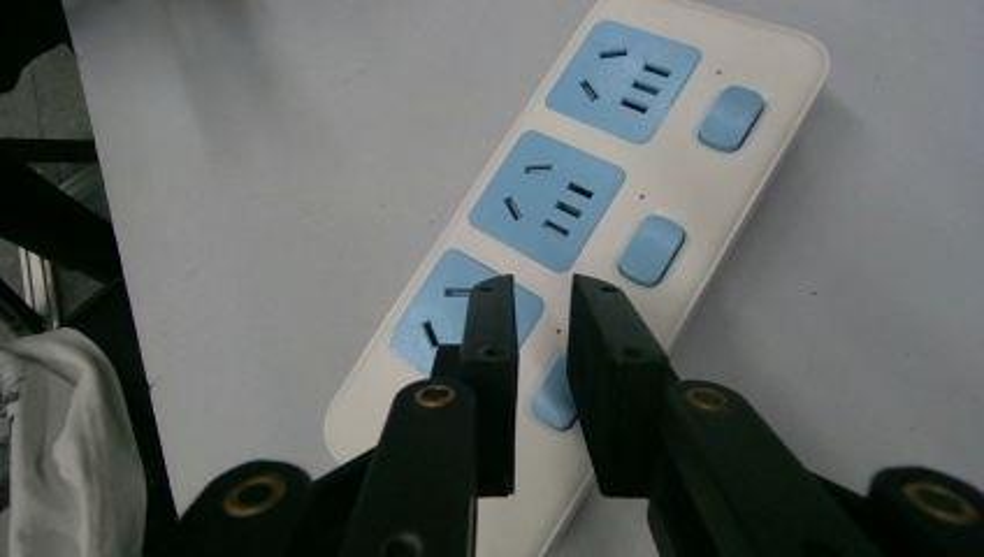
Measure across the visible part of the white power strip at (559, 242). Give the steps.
True span: about 6.9 cm
Opposite edges: (474, 188), (683, 321)
Span in the image = sqrt((683 - 474)^2 + (321 - 188)^2) = 248 px
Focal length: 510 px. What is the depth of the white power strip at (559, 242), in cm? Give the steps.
Depth = focal length * true span / span in the image = 510 * 6.9 / 248 = 14.2 cm
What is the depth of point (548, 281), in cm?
13.4
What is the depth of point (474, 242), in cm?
14.4
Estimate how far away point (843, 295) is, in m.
0.14
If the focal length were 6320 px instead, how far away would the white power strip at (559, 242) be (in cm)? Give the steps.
Depth = focal length * true span / span in the image = 6320 * 6.9 / 248 = 175.8 cm
